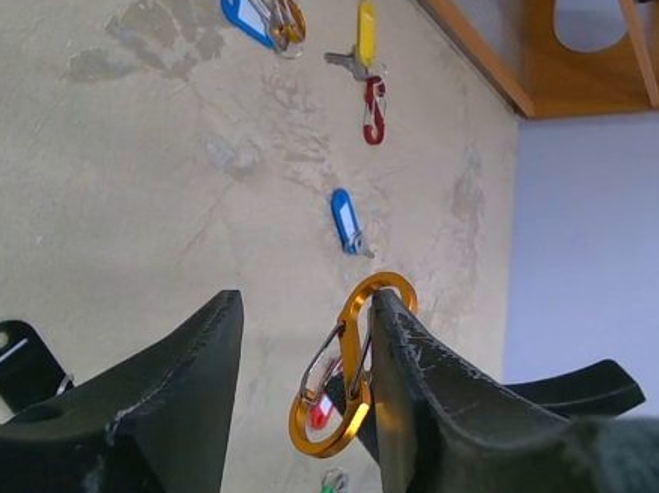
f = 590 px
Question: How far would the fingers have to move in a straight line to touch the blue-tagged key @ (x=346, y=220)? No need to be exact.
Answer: about 25 centimeters

